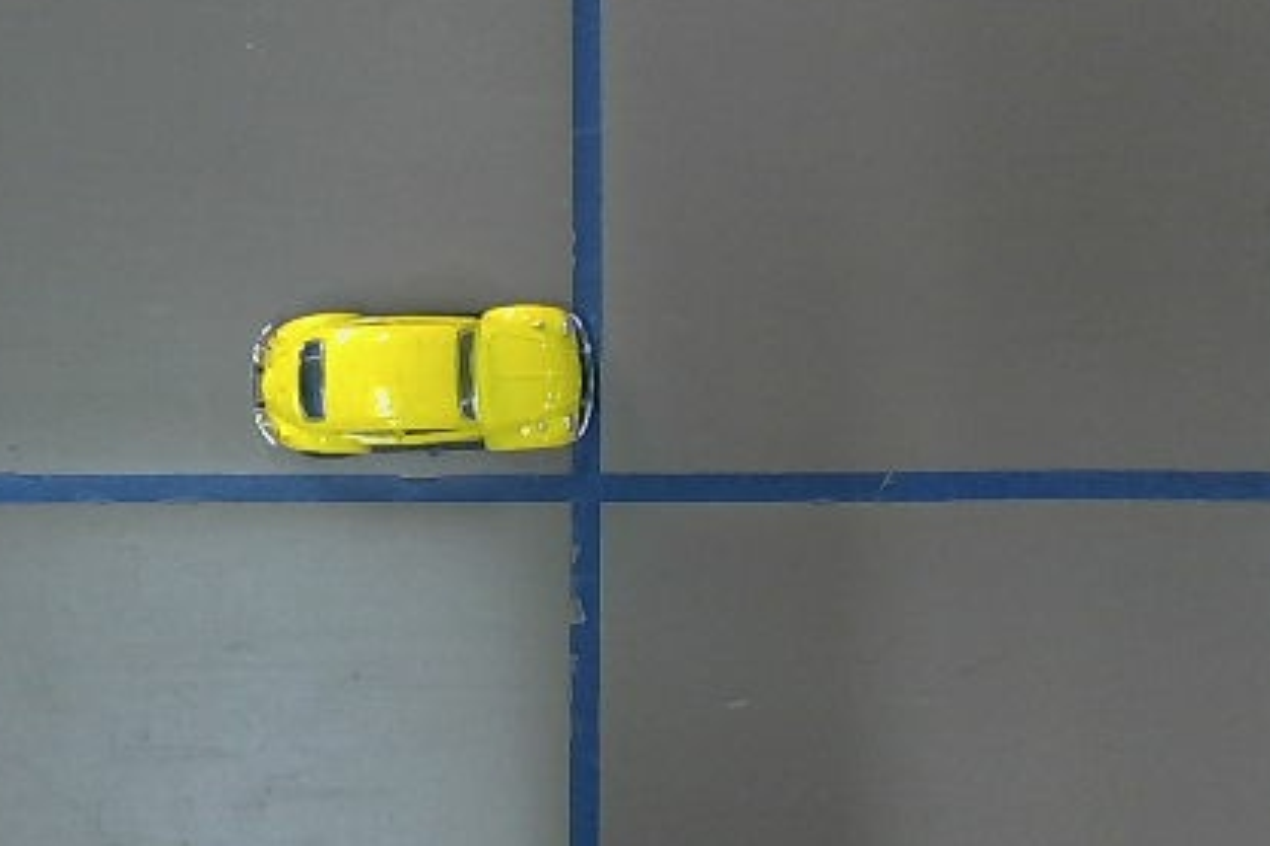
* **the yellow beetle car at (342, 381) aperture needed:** 4 cm
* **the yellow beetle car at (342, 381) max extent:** 11 cm
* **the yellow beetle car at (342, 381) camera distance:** 45 cm
